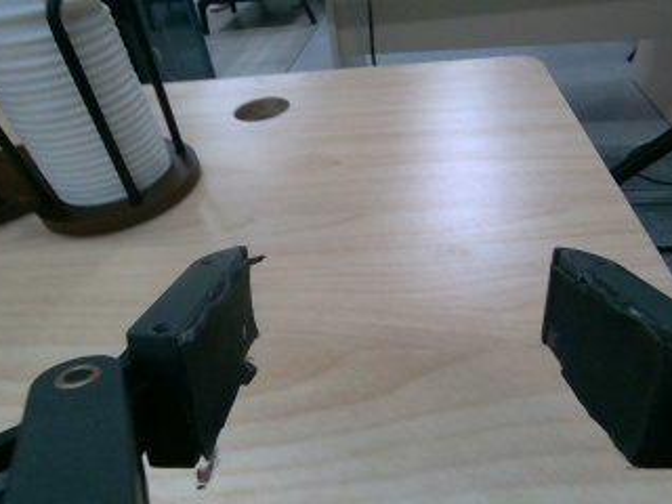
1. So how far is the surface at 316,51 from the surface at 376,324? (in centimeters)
Approximately 263.0 centimetres
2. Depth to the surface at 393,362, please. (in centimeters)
Approximately 18.7 centimetres
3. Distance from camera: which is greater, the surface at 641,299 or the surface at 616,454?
The surface at 616,454
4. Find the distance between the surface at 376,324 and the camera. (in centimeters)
Approximately 20.4 centimetres
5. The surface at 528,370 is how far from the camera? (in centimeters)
Approximately 17.5 centimetres
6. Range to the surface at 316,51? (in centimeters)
Approximately 256.2 centimetres
